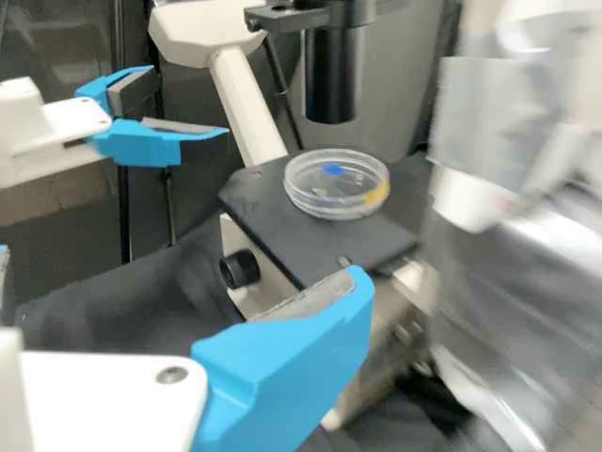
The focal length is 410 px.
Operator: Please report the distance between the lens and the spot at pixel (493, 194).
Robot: about 188 mm
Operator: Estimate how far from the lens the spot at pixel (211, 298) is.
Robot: about 487 mm
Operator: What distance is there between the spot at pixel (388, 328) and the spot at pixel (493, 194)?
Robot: about 204 mm
